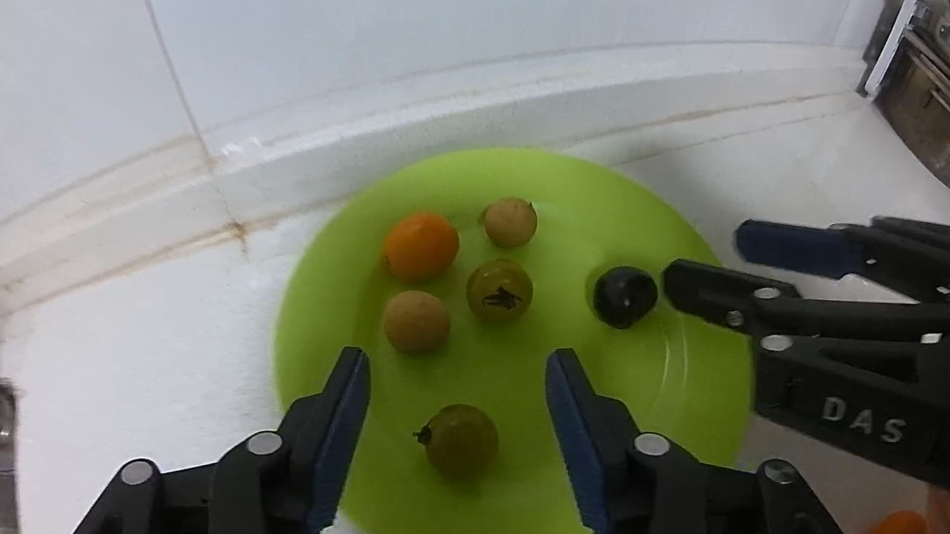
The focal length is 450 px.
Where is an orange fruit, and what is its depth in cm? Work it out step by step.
Location: (419, 247)
Edge pixels: (393, 275), (447, 220)
Size in the image = √((447 − 393)² + (275 − 220)²) = 77 px
True size ≈ 3.6 cm
Depth = focal length × true size / size in the image = 450 × 3.6 / 77 = 21.0 cm
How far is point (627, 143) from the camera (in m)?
0.297
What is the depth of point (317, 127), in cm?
23.1
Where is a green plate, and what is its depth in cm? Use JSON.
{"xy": [681, 374], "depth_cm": 18.4}
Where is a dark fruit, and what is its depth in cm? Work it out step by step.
Location: (624, 290)
Edge pixels: (600, 319), (646, 272)
Size in the image = √((646 − 600)² + (319 − 272)²) = 66 px
True size ≈ 3.0 cm
Depth = focal length × true size / size in the image = 450 × 3.0 / 66 = 20.5 cm
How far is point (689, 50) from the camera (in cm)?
28.3
